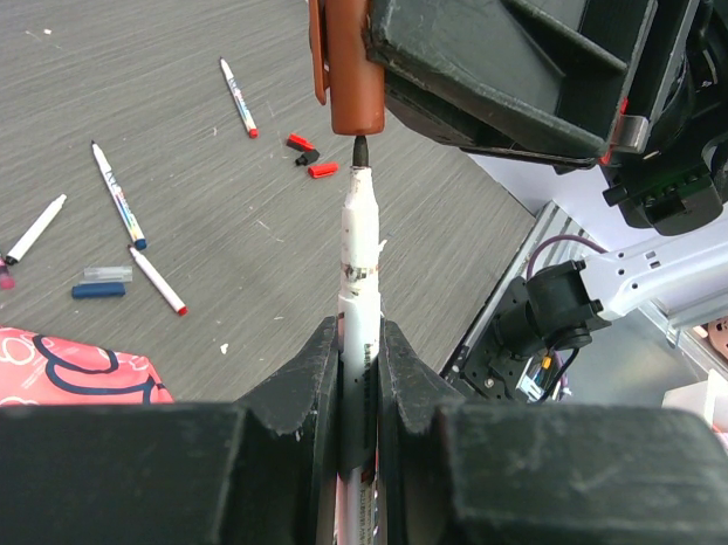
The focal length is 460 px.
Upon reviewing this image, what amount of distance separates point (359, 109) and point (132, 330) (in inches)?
15.43

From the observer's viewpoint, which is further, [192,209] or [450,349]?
[450,349]

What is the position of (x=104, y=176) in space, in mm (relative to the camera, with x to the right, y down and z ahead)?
(-265, -99, 464)

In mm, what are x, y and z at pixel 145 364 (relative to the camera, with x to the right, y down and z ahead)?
(-187, 79, 389)

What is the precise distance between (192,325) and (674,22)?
0.42 meters

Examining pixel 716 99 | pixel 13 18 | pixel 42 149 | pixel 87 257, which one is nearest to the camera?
pixel 716 99

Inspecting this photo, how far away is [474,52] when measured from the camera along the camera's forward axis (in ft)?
0.32

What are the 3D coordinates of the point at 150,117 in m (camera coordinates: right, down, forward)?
(-0.246, -0.179, 0.524)

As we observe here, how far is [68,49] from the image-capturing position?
0.52 meters

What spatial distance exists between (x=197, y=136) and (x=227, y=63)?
0.464 feet

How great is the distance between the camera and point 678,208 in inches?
9.38

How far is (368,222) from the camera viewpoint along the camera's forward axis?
9.8 centimetres

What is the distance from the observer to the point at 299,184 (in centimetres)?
57.4

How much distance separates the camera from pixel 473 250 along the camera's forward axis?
654 millimetres

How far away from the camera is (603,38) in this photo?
4.90 inches

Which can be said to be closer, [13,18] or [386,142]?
[13,18]

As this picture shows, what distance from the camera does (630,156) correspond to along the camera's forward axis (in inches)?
8.76

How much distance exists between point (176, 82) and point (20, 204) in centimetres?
23.9

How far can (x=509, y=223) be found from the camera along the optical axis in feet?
2.36

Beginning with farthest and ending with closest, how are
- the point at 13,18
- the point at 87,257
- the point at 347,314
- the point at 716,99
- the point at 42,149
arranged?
1. the point at 13,18
2. the point at 42,149
3. the point at 87,257
4. the point at 716,99
5. the point at 347,314

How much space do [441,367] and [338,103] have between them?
1.581 feet

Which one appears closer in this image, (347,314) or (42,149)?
(347,314)
